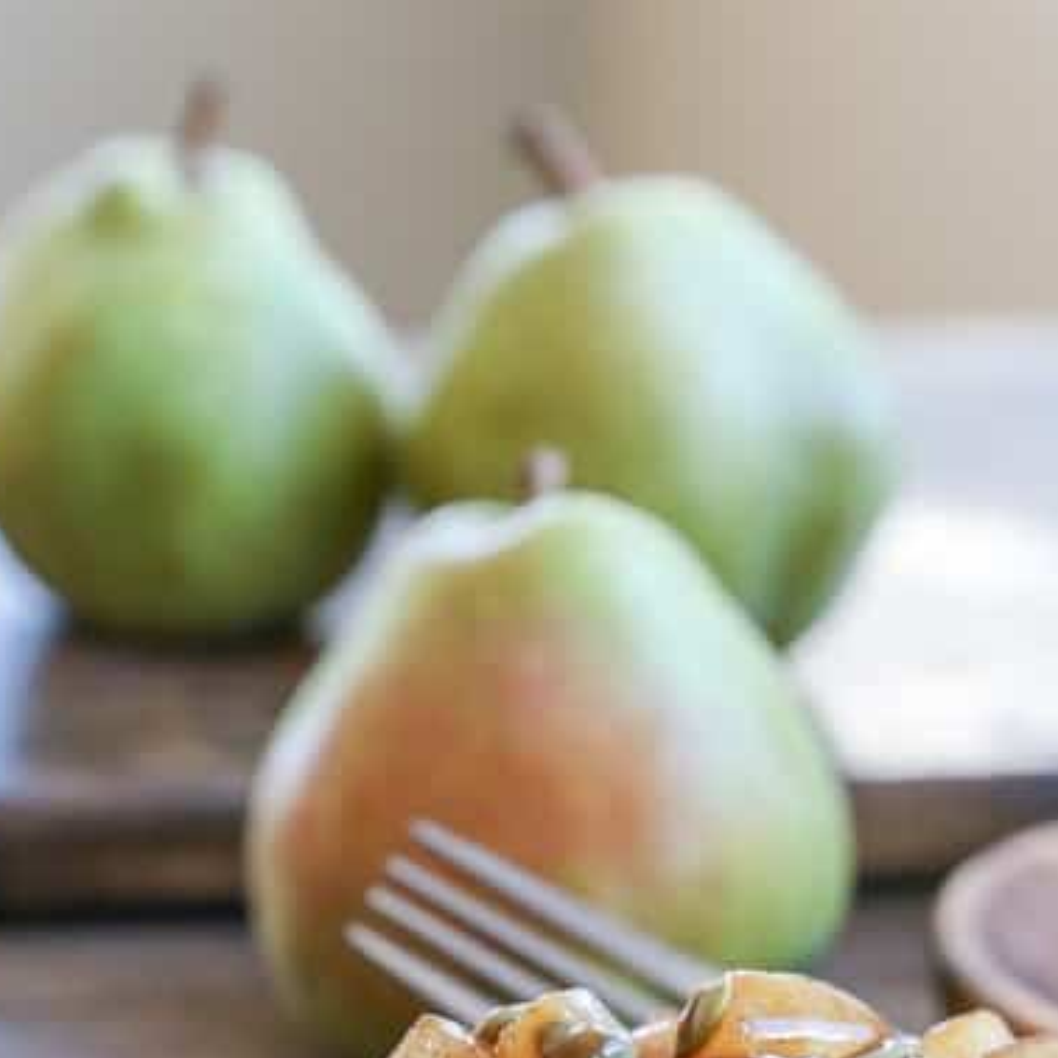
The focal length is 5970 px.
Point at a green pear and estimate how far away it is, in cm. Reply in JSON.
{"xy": [544, 751], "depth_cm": 78.9}
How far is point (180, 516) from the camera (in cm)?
94.7
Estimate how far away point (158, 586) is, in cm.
95.6
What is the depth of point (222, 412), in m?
0.945
